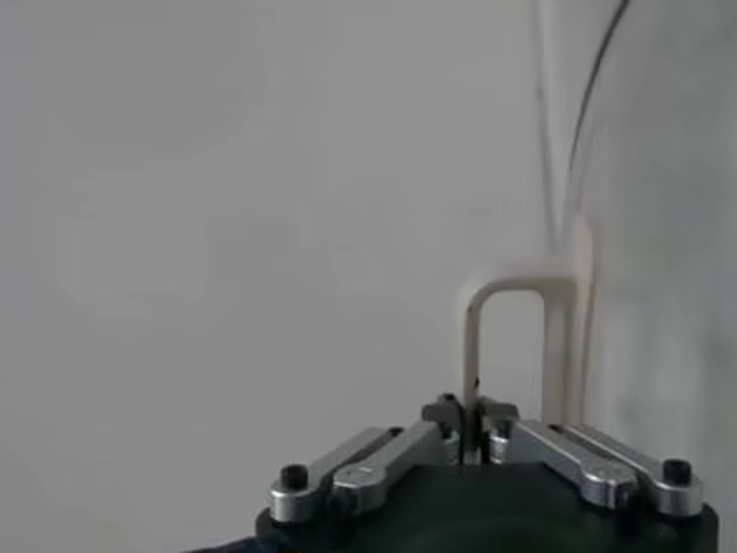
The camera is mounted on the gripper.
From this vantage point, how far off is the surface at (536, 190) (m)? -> Roughly 0.546 m from the viewpoint.
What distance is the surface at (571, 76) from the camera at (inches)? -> Maybe 16.7 in.
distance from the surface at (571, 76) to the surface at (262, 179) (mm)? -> approx 307 mm
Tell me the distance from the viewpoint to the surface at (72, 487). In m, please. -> It's about 0.674 m away.
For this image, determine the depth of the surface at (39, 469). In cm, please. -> Roughly 67.5 cm from the viewpoint.
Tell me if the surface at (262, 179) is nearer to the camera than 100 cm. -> Yes
